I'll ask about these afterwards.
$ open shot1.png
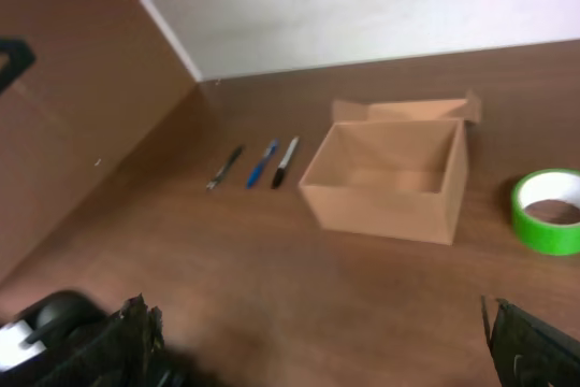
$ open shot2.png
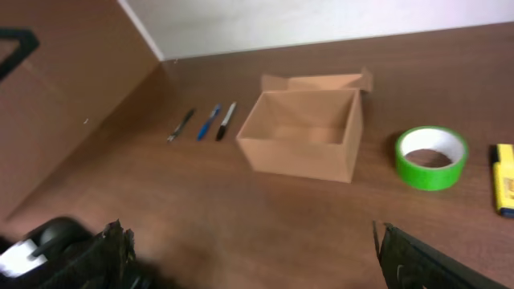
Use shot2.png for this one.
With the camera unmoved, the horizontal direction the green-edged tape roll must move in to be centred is left.
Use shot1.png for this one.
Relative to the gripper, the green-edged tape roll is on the right.
